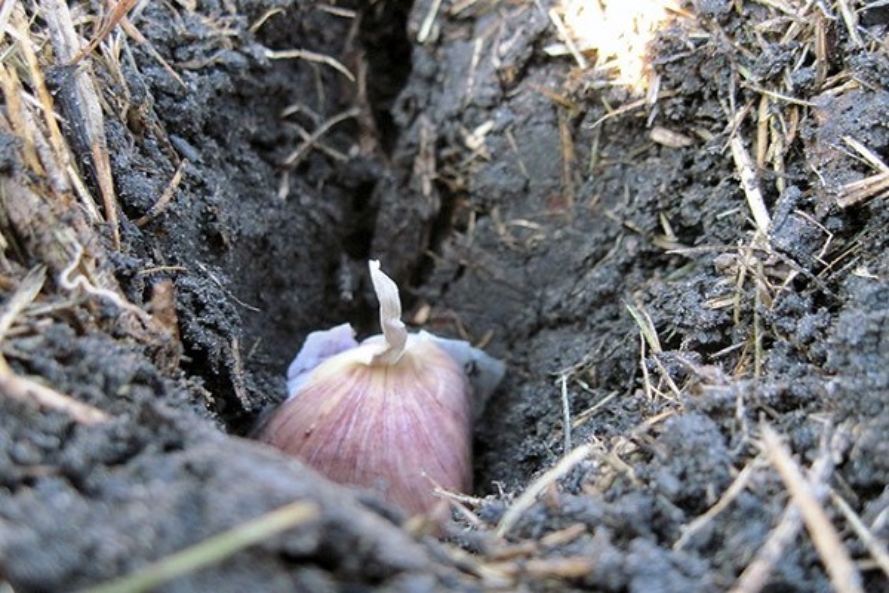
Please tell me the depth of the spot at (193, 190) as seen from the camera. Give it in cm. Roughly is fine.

approx. 15 cm

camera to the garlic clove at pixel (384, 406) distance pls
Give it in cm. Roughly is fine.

approx. 14 cm

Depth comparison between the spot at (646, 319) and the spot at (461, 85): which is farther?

the spot at (461, 85)

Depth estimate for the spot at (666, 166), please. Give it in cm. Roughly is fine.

approx. 16 cm

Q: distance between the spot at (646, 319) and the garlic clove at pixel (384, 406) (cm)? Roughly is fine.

approx. 3 cm

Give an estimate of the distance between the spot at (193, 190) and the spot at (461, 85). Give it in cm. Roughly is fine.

approx. 4 cm

